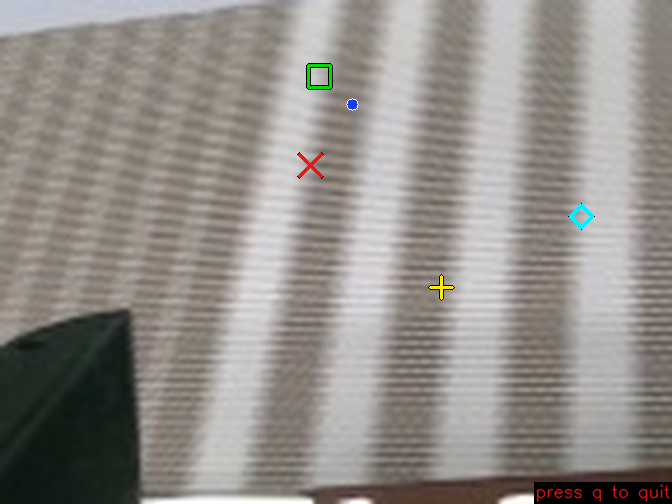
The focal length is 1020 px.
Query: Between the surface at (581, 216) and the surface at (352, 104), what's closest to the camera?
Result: surface at (581, 216)
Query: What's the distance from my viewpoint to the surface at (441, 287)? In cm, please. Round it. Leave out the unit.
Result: 19
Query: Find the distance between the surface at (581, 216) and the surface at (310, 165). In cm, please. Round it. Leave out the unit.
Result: 6
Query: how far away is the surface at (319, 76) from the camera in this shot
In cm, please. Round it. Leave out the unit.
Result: 23
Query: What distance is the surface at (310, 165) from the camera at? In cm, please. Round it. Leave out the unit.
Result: 22
